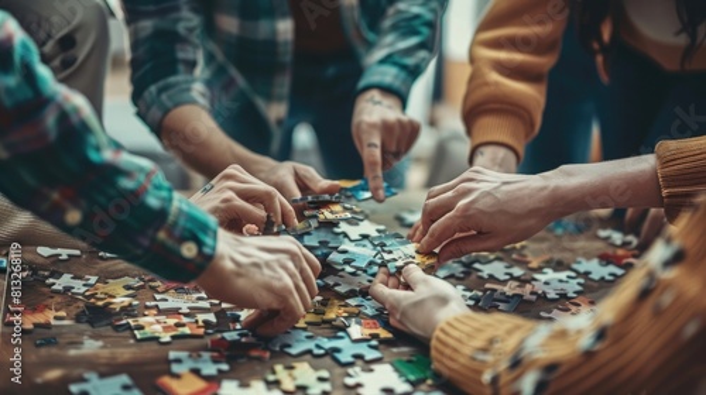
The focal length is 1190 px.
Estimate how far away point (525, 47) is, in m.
1.372
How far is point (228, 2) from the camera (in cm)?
141.3
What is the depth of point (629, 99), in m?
1.391
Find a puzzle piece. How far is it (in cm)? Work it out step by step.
Location: (164, 327)
Opposite edges: (130, 326), (204, 330)
Size in pixels = √((204 - 130)² + (330 - 326)²) = 74 px
Physical size ≈ 6.3 cm
Distance = focal length · physical size / size in pixels = 1190 · 6.3 / 74 = 101.3 cm
